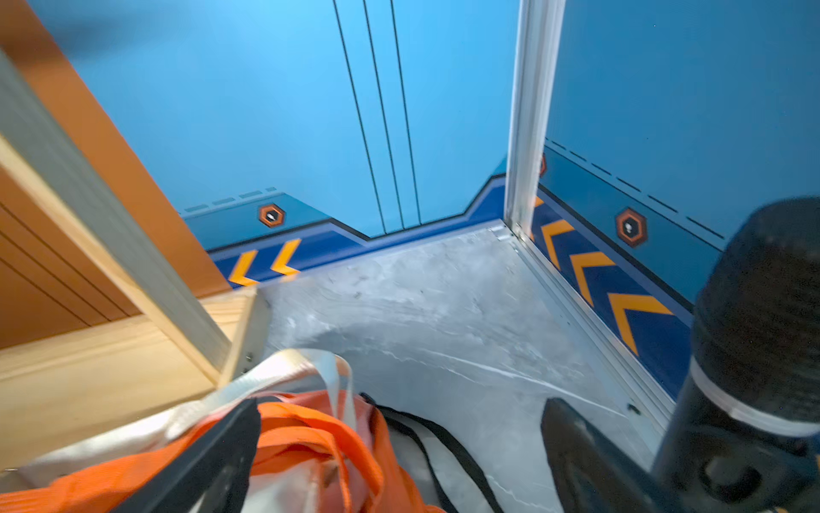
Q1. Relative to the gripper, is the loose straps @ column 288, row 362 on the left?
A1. Yes.

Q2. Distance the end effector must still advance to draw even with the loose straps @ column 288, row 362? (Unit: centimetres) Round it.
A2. 17 centimetres.

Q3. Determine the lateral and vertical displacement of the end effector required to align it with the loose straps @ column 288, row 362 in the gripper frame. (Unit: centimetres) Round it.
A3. Left 12 centimetres; down 15 centimetres.

